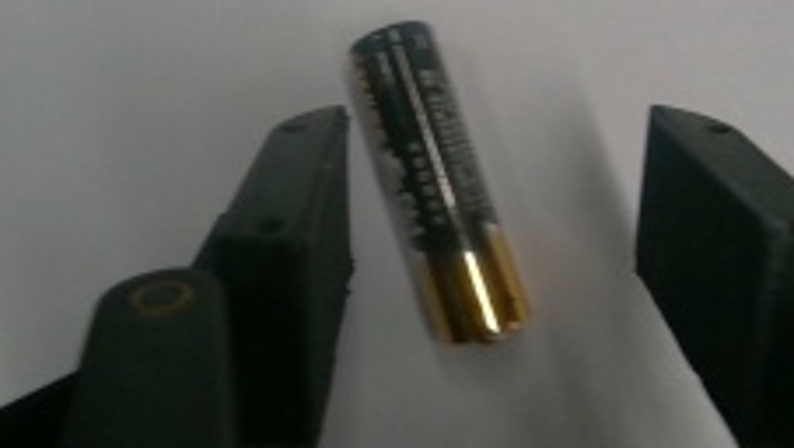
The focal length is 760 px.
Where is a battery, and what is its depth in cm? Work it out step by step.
Pixel: (459, 257)
Edges: (379, 29), (489, 339)
Span in pixels = √((489 - 379)² + (339 - 29)²) = 329 px
Actual span ≈ 4.9 cm
Depth = focal length × actual span / span in pixels = 760 × 4.9 / 329 = 11.3 cm
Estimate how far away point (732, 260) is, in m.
0.075
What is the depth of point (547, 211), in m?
0.124
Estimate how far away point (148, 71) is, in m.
0.132
